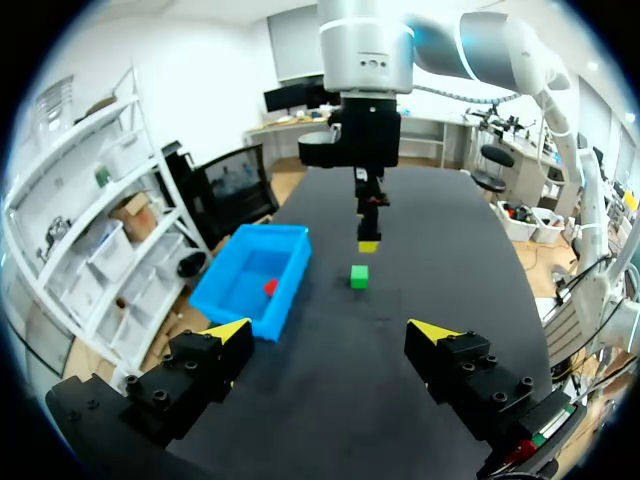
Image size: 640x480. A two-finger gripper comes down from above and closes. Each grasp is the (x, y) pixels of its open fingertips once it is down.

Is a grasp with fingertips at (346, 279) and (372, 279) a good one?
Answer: Yes

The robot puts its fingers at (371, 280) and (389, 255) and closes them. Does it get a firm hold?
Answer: No

